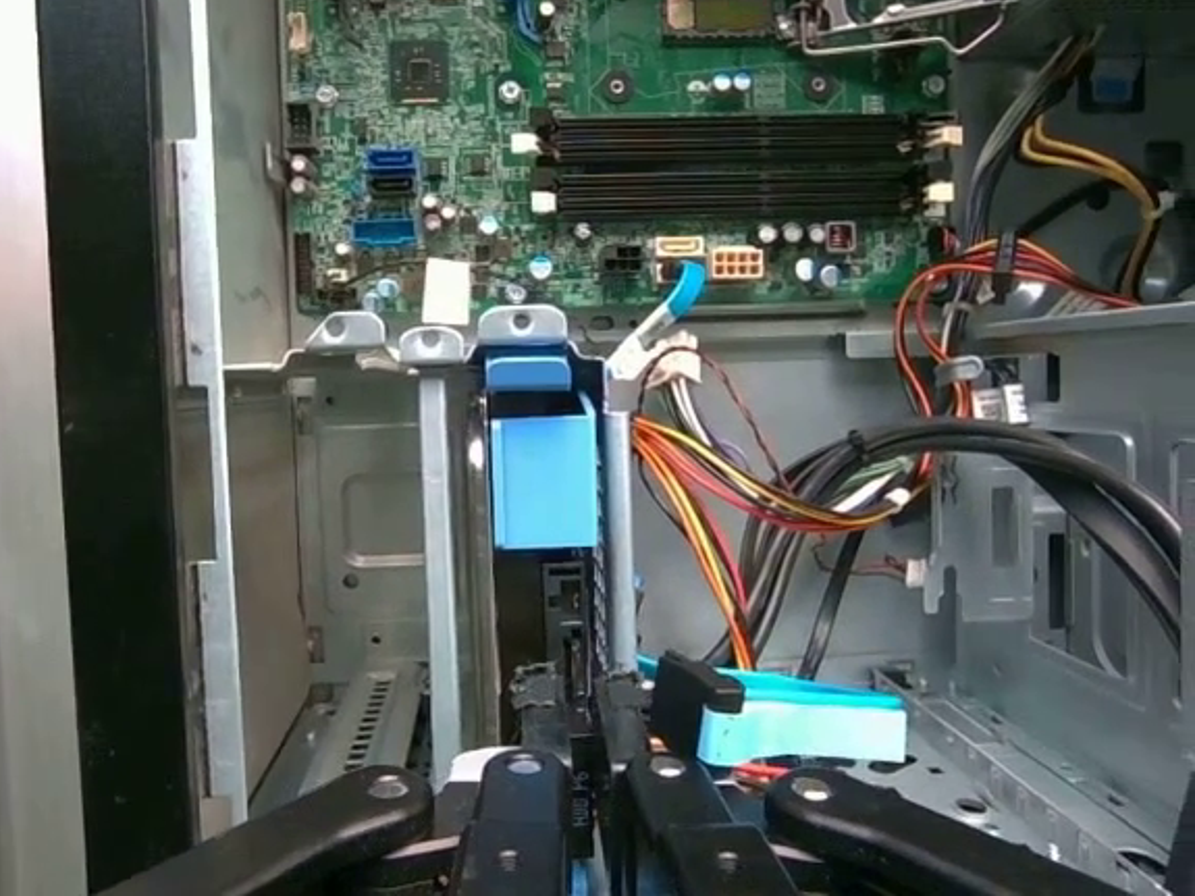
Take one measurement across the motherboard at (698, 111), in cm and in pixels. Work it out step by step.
Actual size ≈ 23.9 cm
Edges: (287, 111), (944, 111)
Size in the image = 944 - 287 = 657 px
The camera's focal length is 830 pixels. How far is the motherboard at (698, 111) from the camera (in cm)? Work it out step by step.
Depth = focal length × actual size / size in the image = 830 × 23.9 / 657 = 30.2 cm
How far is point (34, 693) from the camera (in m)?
0.314
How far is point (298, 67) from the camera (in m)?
0.294
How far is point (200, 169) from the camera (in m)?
0.148
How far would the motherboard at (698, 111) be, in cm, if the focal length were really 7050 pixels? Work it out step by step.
Depth = focal length × actual size / size in the image = 7050 × 23.9 / 657 = 256.5 cm
